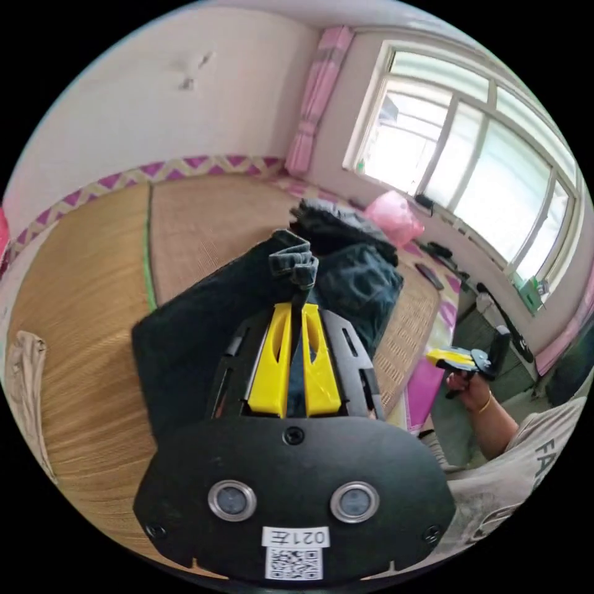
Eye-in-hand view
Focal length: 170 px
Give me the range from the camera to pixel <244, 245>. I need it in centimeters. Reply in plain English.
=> The depth is 54.2cm.
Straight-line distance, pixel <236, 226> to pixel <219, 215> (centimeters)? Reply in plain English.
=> About 14.9cm, straight-line.
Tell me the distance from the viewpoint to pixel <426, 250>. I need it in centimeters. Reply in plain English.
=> It's about 104.6cm away.
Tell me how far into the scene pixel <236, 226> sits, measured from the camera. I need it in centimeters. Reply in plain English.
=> The camera is 62.6cm from pixel <236, 226>.
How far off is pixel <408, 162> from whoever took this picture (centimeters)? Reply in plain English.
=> Its depth is about 104.0cm.
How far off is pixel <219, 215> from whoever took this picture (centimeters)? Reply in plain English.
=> Close to 67.5cm.
